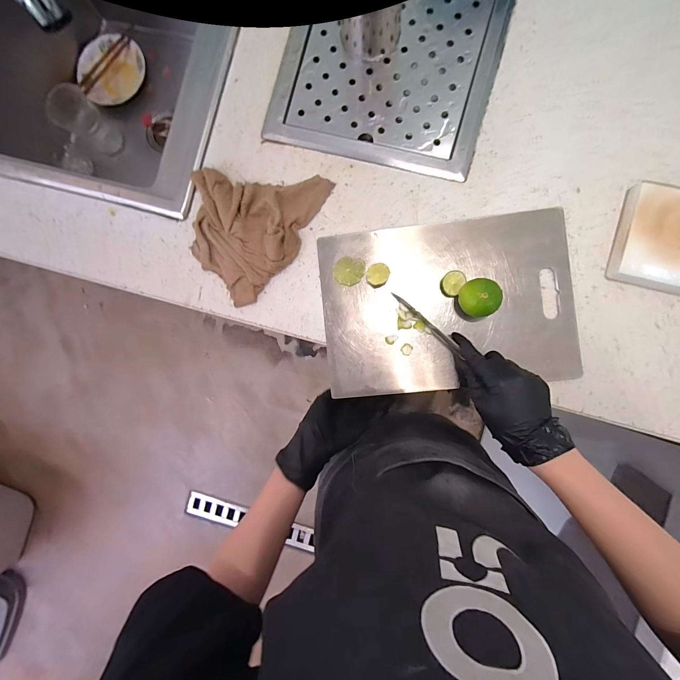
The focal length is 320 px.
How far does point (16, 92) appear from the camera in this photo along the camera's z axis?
0.675 metres

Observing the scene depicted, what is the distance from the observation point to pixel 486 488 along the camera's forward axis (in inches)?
14.13

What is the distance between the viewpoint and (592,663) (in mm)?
175

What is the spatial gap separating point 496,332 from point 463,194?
194mm

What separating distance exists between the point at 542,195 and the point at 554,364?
0.742 feet

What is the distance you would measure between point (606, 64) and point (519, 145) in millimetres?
149

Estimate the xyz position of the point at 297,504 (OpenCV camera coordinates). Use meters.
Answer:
(-0.054, 0.205, 0.399)

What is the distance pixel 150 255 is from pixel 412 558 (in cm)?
50.2

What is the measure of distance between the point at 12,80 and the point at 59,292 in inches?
31.97

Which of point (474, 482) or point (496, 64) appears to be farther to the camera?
point (496, 64)

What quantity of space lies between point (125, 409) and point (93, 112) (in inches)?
40.49

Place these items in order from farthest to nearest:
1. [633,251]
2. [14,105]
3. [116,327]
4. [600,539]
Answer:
[116,327]
[14,105]
[633,251]
[600,539]

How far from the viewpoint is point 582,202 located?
42.2 centimetres

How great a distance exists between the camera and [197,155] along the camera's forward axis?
1.548 feet

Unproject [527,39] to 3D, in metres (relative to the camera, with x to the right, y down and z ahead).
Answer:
(0.251, -0.402, 0.429)

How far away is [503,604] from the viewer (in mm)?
207

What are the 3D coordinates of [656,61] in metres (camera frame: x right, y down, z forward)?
(0.415, -0.364, 0.419)

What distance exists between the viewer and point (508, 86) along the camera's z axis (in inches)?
17.08

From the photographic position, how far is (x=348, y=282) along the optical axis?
44.4cm

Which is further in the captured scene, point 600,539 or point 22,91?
point 22,91

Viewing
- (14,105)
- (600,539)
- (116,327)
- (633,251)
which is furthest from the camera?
(116,327)

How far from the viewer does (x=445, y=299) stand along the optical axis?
43.7cm

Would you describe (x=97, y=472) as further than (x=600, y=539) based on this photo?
Yes
